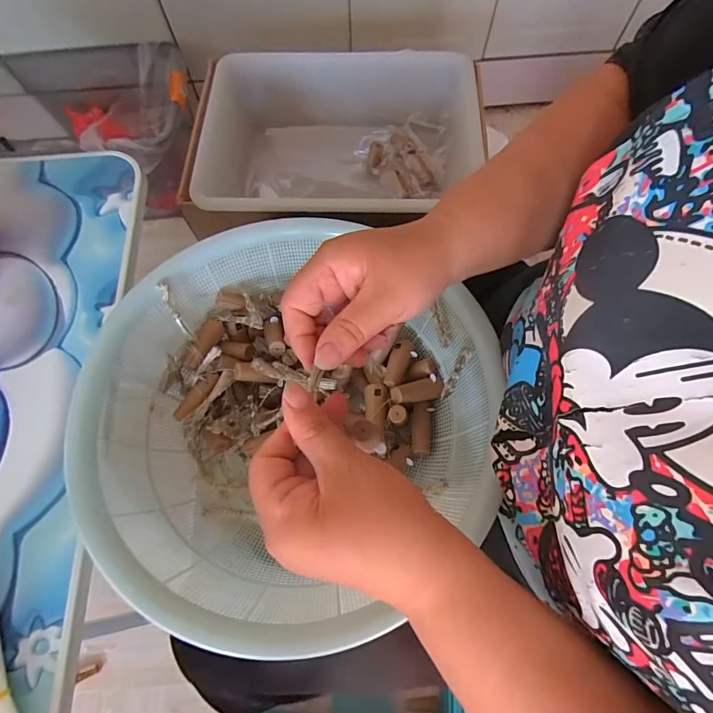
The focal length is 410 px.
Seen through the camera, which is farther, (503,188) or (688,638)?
(503,188)

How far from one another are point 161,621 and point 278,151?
2.152 feet

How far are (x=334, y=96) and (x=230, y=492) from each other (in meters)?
0.60

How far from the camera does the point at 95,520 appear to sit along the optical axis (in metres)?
0.28

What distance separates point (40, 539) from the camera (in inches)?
11.60

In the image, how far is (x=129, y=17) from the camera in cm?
89.4

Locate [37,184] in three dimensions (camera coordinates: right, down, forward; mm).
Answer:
(-311, -168, 404)

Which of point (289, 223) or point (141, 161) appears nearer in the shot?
point (289, 223)

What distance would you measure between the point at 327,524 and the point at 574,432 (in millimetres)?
121

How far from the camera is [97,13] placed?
0.88m

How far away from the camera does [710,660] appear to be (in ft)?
0.44

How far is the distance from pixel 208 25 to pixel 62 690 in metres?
1.15

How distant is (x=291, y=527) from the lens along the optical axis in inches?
7.44

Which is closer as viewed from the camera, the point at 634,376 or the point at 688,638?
the point at 688,638

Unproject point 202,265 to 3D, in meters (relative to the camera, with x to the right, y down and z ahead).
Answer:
(-0.141, -0.083, 0.380)

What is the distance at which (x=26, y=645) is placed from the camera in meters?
0.27

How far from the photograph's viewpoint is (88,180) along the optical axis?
404 millimetres

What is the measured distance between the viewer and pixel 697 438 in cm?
16.0

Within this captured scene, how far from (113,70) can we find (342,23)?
51.9 centimetres

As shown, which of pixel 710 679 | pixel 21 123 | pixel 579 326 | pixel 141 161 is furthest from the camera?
pixel 21 123

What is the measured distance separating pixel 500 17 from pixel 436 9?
0.15 metres

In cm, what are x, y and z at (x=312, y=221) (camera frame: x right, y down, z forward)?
(-4.1, -12.8, 39.2)

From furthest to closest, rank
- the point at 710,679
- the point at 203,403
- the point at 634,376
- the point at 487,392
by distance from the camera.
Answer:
the point at 203,403
the point at 487,392
the point at 634,376
the point at 710,679
